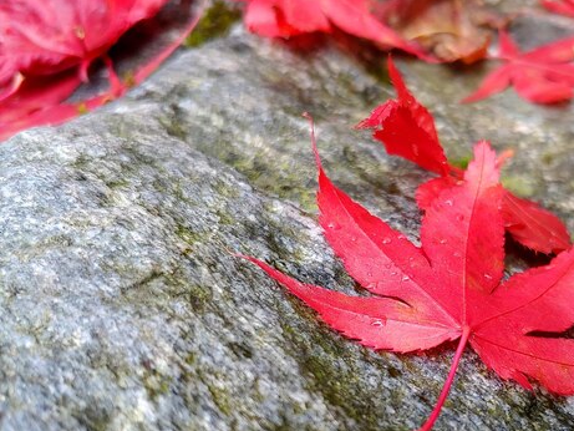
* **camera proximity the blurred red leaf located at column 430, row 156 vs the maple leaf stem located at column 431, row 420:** the maple leaf stem
